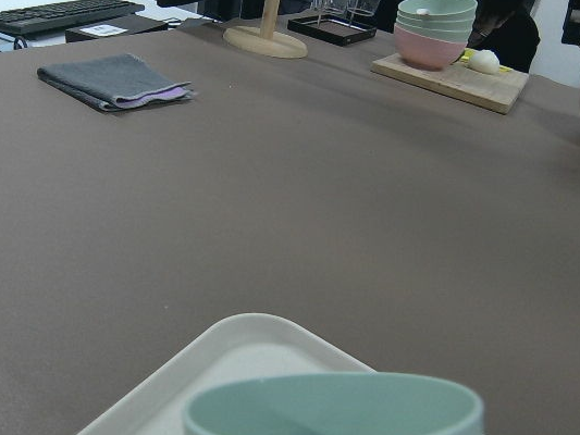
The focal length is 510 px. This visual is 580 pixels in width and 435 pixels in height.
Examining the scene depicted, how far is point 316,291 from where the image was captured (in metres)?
0.327

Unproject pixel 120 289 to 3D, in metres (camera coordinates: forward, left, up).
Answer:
(0.294, 0.098, -0.042)

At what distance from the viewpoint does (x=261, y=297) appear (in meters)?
0.312

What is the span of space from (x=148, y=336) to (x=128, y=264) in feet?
0.206

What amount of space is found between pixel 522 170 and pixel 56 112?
1.675 feet

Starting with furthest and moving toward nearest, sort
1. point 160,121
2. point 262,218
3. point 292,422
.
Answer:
point 160,121 → point 262,218 → point 292,422

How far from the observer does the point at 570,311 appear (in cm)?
36.2

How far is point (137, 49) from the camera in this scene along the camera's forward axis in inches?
27.86

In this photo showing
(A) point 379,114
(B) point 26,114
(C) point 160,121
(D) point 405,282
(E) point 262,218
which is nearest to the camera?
(D) point 405,282

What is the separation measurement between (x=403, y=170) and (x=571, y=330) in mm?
232

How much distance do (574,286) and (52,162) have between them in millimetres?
420

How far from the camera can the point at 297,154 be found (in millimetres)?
506

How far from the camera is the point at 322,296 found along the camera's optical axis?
323mm

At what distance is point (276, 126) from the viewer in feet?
1.843

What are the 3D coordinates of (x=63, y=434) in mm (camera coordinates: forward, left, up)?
(214, 95, -91)

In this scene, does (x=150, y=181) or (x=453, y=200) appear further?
(x=453, y=200)

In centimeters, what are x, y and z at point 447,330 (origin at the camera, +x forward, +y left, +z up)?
(31.9, -9.9, -7.1)

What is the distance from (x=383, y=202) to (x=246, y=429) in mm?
285

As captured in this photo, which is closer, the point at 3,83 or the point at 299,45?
the point at 3,83

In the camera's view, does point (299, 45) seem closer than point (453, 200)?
No

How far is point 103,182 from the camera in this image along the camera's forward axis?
15.41 inches

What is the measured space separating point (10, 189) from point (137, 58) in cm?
32.3

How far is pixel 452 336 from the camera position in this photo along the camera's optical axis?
314 millimetres
